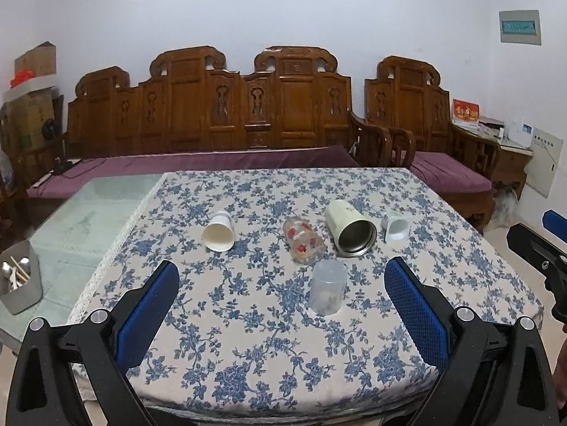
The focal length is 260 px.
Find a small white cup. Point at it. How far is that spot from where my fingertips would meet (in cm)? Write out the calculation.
Where the fingertips would meet: pixel (281, 255), depth ≈ 13.1 cm
Small white cup: pixel (219, 233), depth ≈ 53.2 cm
Ahead = object depth - fingertip depth = 53.2 - 13.1 = 40.1 cm
Right of the fingertips ≈ -13.5 cm
Down from the fingertips ≈ 6.1 cm
Total distance = √(ahead² + right² + down²) = √(40.1² + (-13.5)² + 6.1²) = 42.7 cm
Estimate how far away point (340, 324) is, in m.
0.374
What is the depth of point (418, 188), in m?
0.840
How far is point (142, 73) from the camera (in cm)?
145.6
